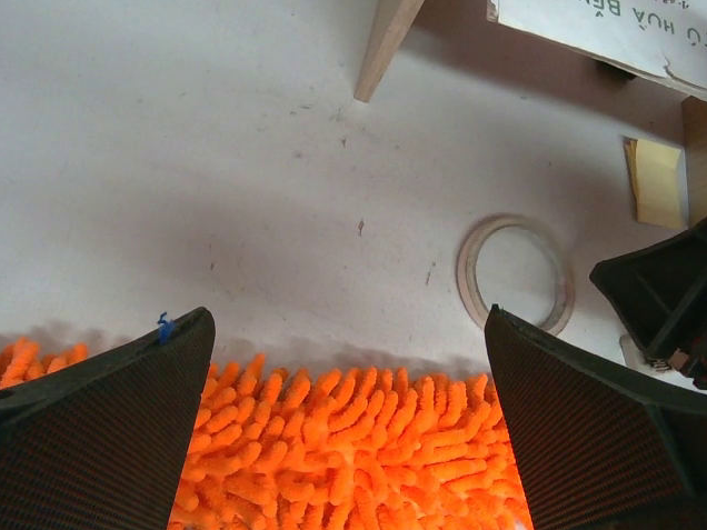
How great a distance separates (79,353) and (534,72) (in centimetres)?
39.6

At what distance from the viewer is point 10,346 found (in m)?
0.204

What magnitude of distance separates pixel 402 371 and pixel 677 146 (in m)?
0.368

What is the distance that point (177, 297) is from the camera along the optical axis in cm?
24.4

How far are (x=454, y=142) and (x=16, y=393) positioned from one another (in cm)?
31.1

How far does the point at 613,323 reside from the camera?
0.331 metres

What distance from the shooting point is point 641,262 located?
0.237m

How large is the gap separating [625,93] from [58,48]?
0.461 m

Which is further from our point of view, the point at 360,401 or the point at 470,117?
the point at 470,117

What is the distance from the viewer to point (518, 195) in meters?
0.336

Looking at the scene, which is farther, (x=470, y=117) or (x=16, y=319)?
(x=470, y=117)

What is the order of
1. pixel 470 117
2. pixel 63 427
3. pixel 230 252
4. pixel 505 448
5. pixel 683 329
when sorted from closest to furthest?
pixel 63 427 → pixel 683 329 → pixel 505 448 → pixel 230 252 → pixel 470 117

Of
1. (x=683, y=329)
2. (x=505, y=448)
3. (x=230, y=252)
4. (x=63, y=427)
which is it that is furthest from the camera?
(x=230, y=252)

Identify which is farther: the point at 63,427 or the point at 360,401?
the point at 360,401

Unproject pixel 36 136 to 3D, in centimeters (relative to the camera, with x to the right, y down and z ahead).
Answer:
(-17.9, -7.3, 24.4)

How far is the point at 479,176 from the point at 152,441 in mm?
289

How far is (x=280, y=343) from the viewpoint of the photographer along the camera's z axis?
0.254 meters

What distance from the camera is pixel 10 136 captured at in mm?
240

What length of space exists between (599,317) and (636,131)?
7.56 inches

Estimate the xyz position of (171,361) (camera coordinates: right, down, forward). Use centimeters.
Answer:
(-4.8, 2.6, 11.5)

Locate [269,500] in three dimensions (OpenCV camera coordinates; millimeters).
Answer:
(-37, 105, 193)

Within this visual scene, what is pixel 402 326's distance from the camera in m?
0.279

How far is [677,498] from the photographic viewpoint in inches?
2.53
